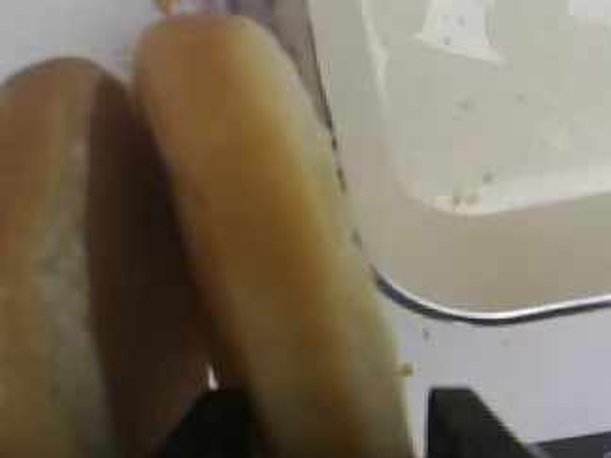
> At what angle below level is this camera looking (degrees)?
59
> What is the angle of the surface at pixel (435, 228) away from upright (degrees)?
22
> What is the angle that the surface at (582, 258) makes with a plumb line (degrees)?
14
